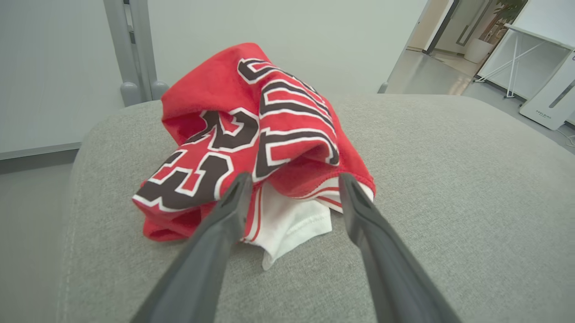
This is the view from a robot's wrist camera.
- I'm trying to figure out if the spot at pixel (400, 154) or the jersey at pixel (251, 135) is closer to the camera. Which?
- The jersey at pixel (251, 135).
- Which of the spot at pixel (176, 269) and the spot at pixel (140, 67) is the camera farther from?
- The spot at pixel (140, 67).
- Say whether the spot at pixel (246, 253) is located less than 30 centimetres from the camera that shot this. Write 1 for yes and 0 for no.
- 1
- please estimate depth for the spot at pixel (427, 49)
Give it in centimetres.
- 323.5 centimetres.
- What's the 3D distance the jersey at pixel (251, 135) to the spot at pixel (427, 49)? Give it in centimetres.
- 411.6 centimetres.
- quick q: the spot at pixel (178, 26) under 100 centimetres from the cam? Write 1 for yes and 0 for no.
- 1
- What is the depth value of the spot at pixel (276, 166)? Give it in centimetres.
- 10.7 centimetres.
